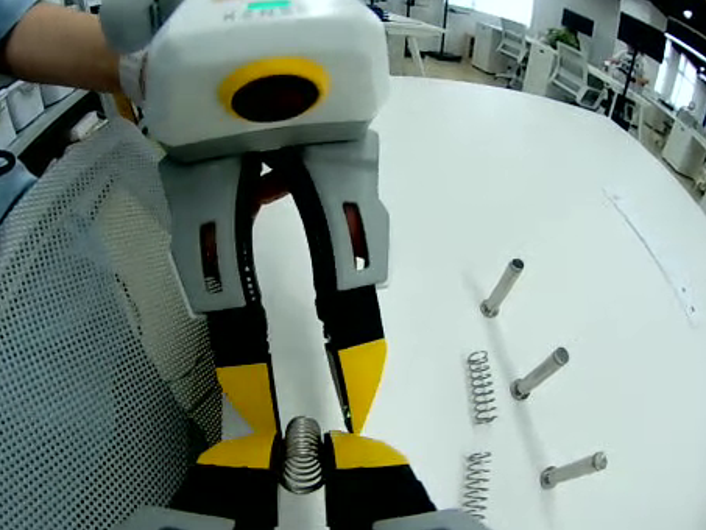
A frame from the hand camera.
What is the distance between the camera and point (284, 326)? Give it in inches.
Somewhere near 9.6 in.
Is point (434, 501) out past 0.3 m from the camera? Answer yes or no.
no
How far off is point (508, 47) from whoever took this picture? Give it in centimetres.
316.6 cm from the camera.
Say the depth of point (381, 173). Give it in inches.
Roughly 15.5 in.
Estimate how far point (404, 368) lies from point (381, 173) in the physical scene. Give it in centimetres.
Looks like 24.8 cm.
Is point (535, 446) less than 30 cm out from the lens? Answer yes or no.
yes
